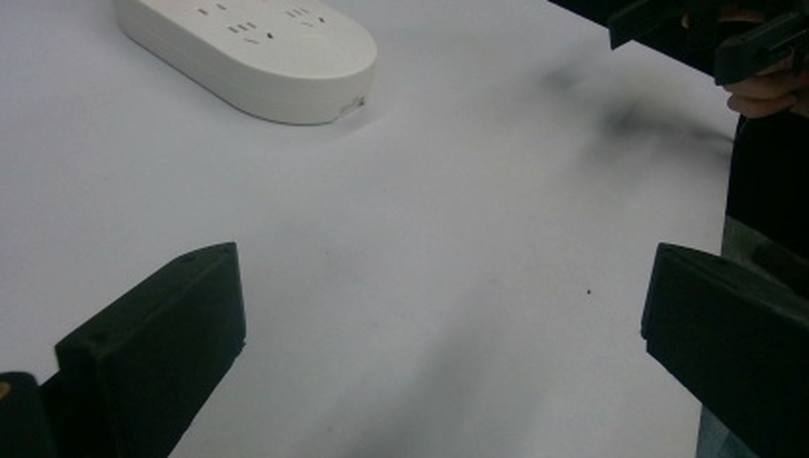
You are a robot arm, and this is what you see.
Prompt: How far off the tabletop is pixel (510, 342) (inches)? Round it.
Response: 0

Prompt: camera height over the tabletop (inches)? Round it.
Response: 6

